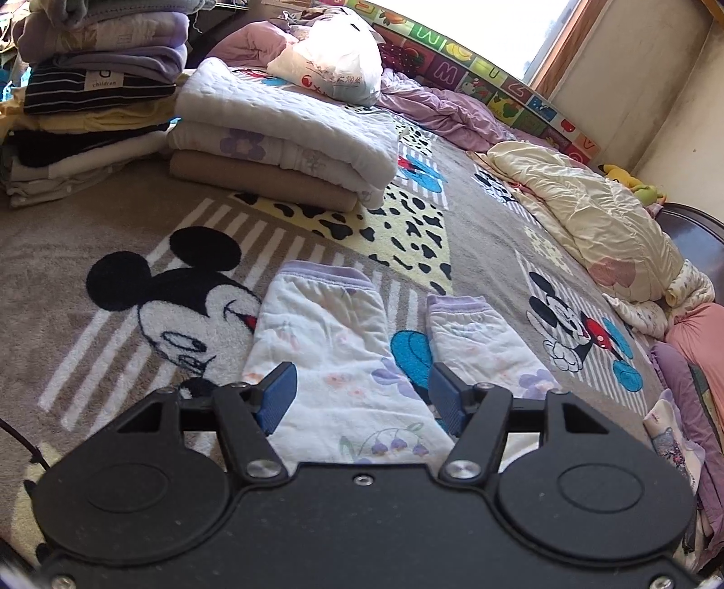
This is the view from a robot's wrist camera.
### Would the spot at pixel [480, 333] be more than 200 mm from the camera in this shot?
yep

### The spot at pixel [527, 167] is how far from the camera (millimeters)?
1005 mm

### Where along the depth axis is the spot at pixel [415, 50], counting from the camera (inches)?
52.0 in

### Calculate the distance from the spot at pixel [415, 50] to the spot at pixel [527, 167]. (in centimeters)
86.6 cm

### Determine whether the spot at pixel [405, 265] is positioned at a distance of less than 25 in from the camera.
yep

